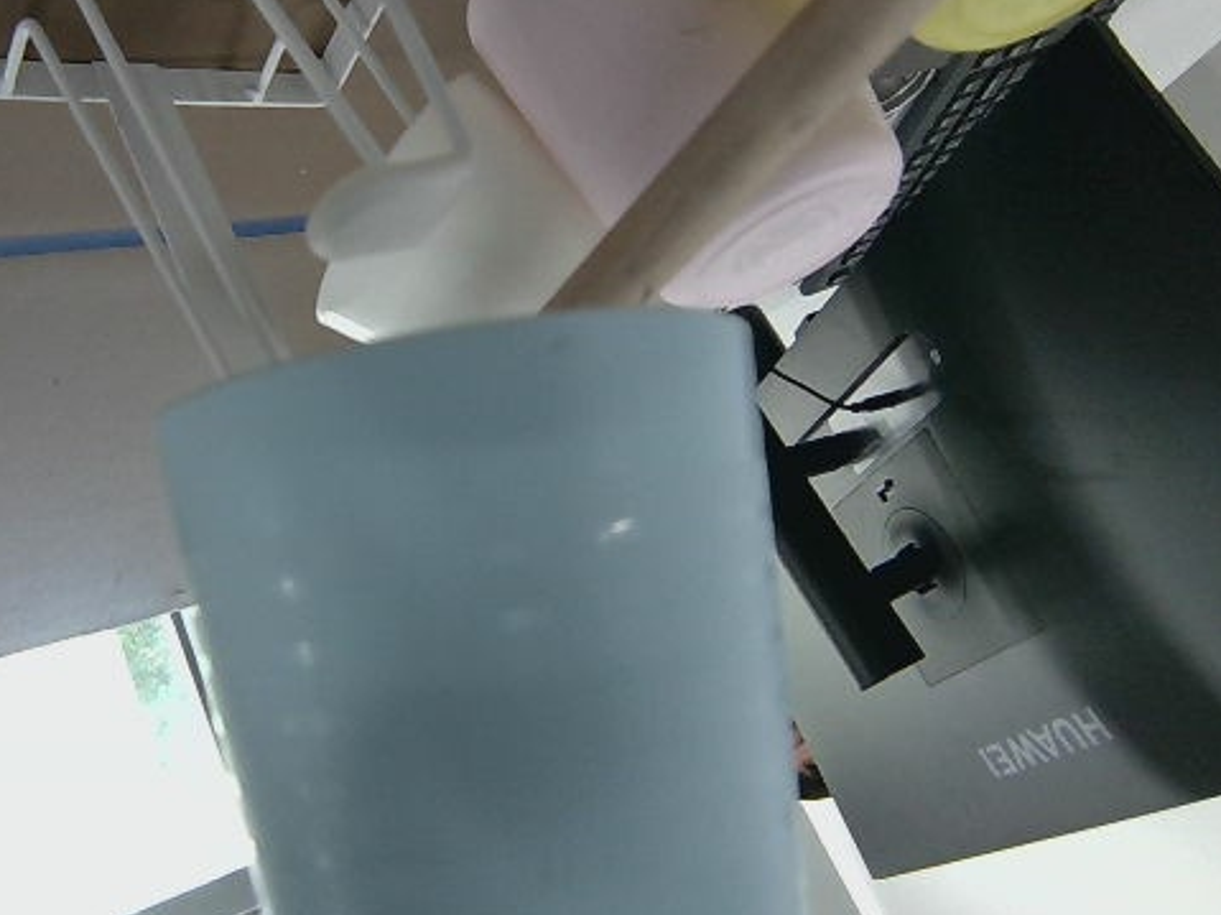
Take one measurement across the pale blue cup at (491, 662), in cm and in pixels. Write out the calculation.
Actual size ≈ 5.7 cm
Edges: (218, 695), (775, 628)
Size in pixels = √((775 - 218)² + (695 - 628)²) = 561 px
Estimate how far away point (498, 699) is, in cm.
10.4
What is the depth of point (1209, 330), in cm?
49.6
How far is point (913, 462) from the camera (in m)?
0.67
